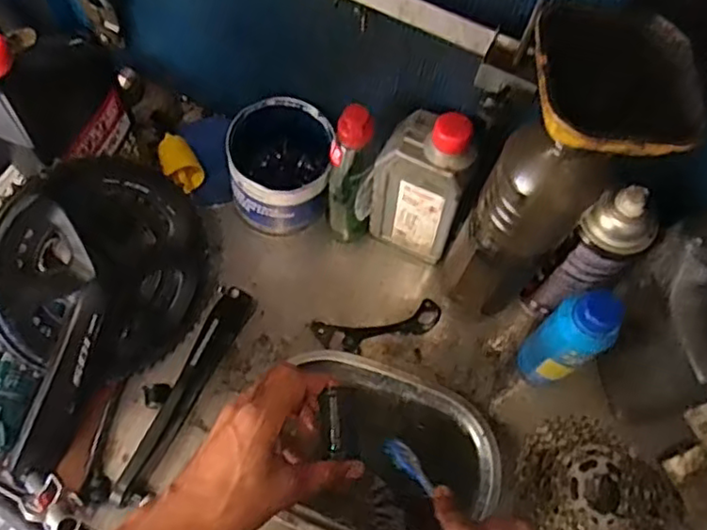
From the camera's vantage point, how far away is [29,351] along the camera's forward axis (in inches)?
19.96

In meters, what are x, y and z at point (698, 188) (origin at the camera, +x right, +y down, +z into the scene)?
(0.253, -0.056, 0.466)

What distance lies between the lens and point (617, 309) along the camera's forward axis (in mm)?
469

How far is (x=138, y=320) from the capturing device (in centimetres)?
55.9

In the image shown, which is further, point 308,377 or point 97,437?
point 97,437

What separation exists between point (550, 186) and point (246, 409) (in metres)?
0.256

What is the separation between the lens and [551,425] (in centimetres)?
58.6

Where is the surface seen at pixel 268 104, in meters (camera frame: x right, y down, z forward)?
(-0.081, -0.155, 0.608)

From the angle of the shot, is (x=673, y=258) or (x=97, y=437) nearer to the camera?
(x=673, y=258)

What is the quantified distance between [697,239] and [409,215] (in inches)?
9.23

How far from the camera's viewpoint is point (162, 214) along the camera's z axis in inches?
21.94

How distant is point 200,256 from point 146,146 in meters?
0.171

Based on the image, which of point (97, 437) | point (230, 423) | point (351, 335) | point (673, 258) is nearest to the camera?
point (230, 423)

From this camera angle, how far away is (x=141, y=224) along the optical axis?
0.545 m

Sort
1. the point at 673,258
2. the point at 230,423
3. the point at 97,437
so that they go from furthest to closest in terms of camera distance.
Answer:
1. the point at 97,437
2. the point at 673,258
3. the point at 230,423

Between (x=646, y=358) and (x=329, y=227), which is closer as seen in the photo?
(x=646, y=358)

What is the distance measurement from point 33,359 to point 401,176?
0.339m

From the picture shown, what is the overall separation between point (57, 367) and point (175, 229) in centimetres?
15.3

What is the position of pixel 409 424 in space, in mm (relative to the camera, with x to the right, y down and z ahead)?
(51, 143, 565)

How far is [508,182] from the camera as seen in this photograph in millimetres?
440

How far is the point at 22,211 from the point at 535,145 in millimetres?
384

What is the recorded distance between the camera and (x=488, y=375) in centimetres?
60.4

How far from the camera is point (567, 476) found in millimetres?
545
